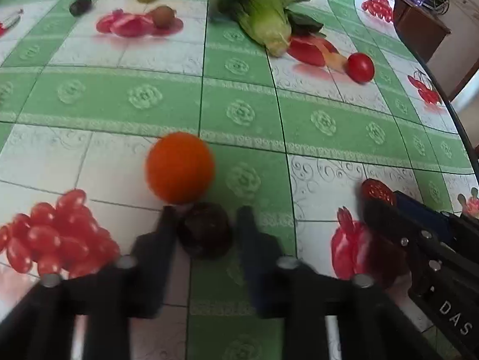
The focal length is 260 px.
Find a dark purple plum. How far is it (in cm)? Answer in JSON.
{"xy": [205, 231], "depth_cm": 10.8}
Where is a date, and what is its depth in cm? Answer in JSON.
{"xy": [378, 189], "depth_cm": 13.7}
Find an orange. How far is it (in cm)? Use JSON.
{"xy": [179, 166], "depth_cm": 11.0}
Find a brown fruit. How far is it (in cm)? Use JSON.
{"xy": [164, 15], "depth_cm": 21.0}
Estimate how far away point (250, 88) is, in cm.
18.9
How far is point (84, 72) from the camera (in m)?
0.179
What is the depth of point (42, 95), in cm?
16.2
